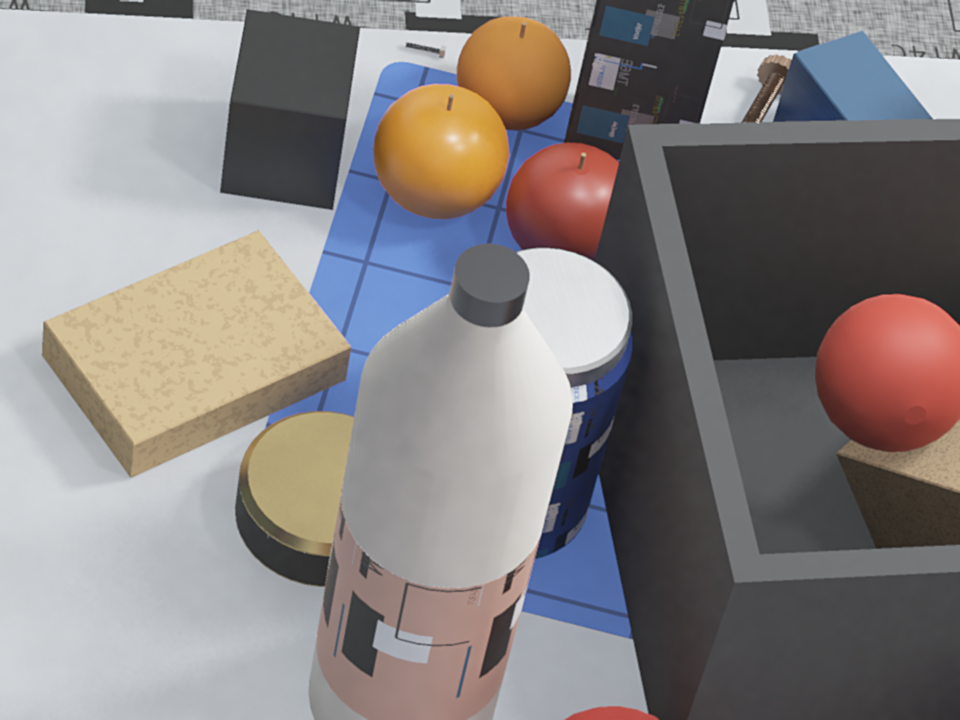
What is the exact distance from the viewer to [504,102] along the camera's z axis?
170.6 cm

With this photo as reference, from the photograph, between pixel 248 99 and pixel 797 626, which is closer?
pixel 797 626

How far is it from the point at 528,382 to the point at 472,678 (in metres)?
0.189

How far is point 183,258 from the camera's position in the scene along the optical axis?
5.440ft

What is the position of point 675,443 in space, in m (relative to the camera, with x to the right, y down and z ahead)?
(0.088, 0.038, 1.457)

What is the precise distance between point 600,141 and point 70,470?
0.333m

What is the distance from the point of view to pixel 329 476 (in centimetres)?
154.1

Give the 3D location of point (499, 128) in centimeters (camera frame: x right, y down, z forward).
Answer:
(1.0, -11.9, 166.9)

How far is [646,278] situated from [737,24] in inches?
50.88

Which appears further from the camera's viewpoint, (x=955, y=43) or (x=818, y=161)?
(x=955, y=43)

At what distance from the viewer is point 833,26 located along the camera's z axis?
277.4cm

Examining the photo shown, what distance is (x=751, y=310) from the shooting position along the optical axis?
1.630 m

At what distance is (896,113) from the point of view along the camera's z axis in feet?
5.568

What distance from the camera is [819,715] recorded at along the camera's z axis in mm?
1468

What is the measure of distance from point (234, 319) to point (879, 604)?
0.378m

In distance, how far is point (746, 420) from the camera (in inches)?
64.47

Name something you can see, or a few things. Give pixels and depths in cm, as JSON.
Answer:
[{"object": "bottle", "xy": [441, 504], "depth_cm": 131.9}, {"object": "box", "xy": [289, 109], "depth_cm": 163.4}]

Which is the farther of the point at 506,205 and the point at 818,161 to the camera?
the point at 506,205
